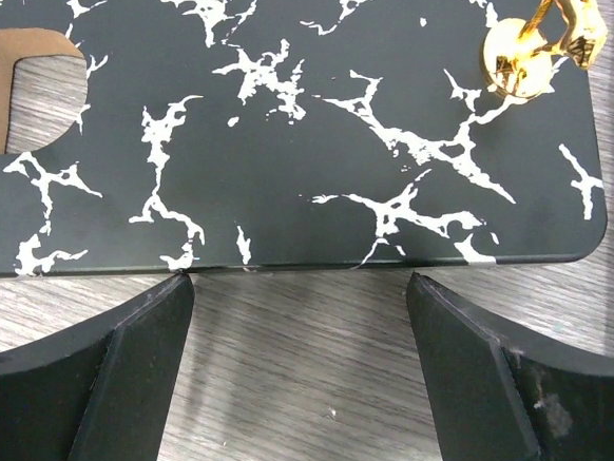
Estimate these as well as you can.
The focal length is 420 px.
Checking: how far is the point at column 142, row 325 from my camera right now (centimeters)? Somewhere near 10.5 centimetres.
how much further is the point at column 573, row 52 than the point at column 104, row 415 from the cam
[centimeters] by 2.4 centimetres
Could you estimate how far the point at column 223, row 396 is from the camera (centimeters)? About 14.9 centimetres.
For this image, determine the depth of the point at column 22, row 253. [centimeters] Somewhere near 14.2 centimetres.
